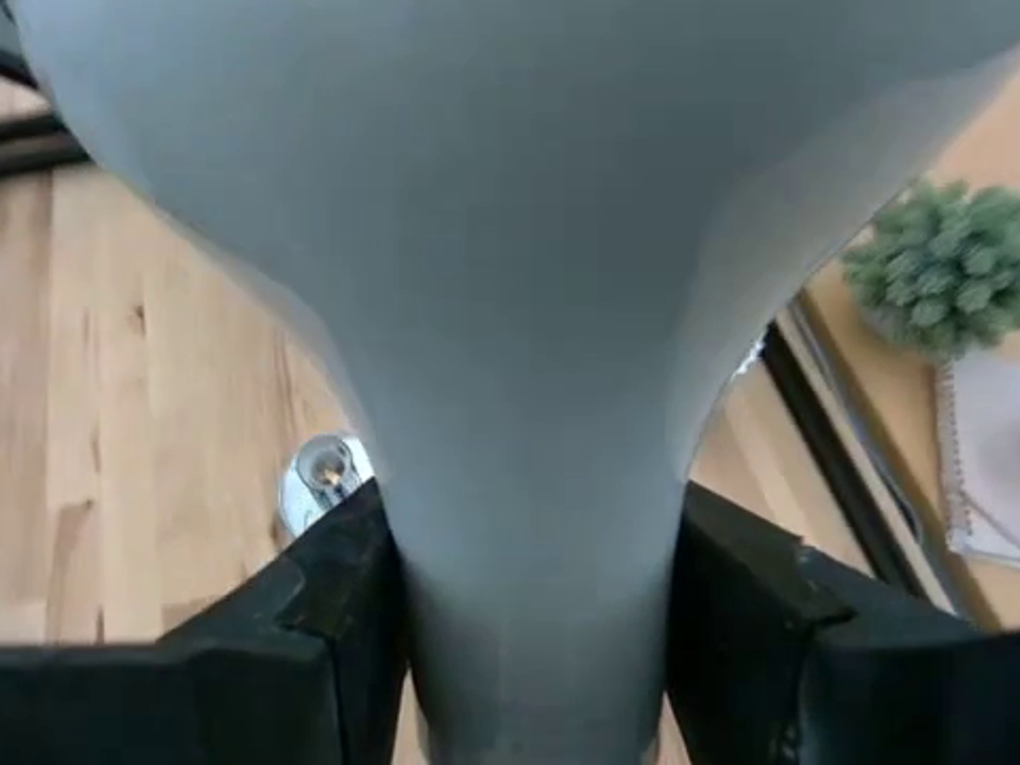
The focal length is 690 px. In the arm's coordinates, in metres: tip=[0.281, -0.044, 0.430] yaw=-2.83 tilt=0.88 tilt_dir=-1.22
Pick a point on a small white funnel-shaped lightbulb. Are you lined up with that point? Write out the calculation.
Small white funnel-shaped lightbulb: at (525, 319)
Where the gripper would land if lowered straight down: (524, 495)
Offset right in the picture ≈ -0.002 m
Offset up in the picture ≈ -0.004 m
Picture right, in the arm's axes = (cos(yaw), sin(yaw)) = (cos(-2.83), sin(-2.83)) = (-0.952, -0.307)
Picture up, in the arm's axes = (-sin(yaw), cos(yaw)) = (0.307, -0.952)
Move = offset right × picture right + offset up × picture up = -0.002 × (-0.952, -0.307) + (-0.004) × (0.307, -0.952) = (0.001, 0.004) m
Goal = tip + move = (0.281, -0.044) + (0.001, 0.004) = (0.282, -0.040) m
Distance to move = √(0.001² + 0.004²) = 0.004 m
Lined up (within 0.02 m)? 0.004 < 0.02, so yes
